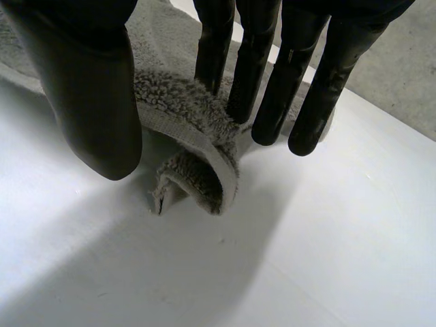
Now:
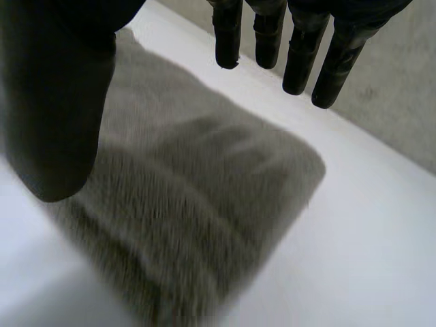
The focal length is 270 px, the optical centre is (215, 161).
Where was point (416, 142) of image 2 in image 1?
[378, 84]
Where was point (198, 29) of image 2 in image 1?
out of view
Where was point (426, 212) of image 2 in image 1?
[371, 147]
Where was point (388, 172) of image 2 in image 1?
[340, 112]
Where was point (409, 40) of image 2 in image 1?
out of view
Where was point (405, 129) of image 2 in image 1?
[366, 71]
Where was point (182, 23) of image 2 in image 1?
out of view
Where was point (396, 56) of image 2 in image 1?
out of view
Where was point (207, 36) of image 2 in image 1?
out of view
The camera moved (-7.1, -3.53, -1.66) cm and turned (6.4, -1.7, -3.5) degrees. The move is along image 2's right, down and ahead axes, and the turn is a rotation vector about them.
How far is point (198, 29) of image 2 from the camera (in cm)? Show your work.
Match in image 1: out of view, so can't triangulate
Depth ≈ 73.2 cm
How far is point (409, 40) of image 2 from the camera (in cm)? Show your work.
Match in image 1: out of view, so can't triangulate
Depth ≈ 53.2 cm
